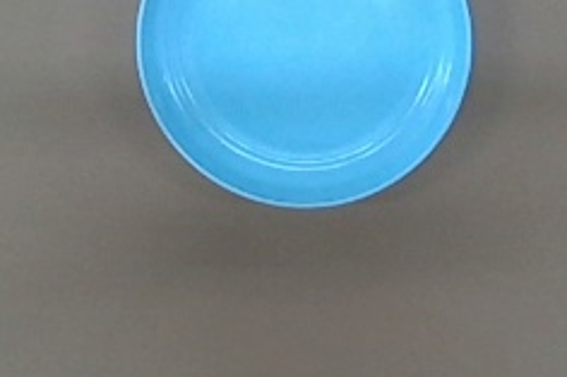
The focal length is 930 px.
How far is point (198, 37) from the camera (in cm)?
56.8
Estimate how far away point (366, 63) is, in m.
0.569
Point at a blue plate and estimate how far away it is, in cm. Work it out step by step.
Pixel: (301, 10)
Opposite edges: (138, 43), (469, 43)
Size in the image = 469 − 138 = 331 px
True size ≈ 19.6 cm
Depth = focal length × true size ÷ size in the image = 930 × 19.6 ÷ 331 = 55.1 cm
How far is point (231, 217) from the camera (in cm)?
59.7
